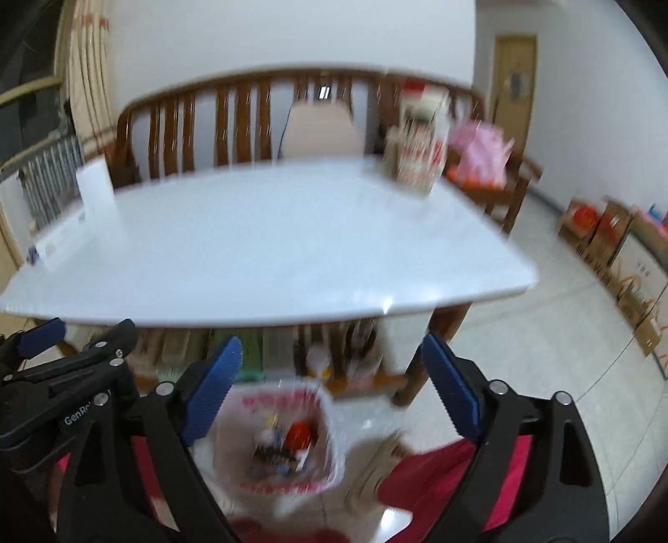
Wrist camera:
The depth offset of the surface at (243, 61) relative to the surface at (426, 268) is 76.4 cm.
The depth offset of the surface at (390, 308) relative to the surface at (443, 366) is 15.6 cm.
The depth offset of the surface at (148, 245) relative to the surface at (432, 343) is 21.6 cm.
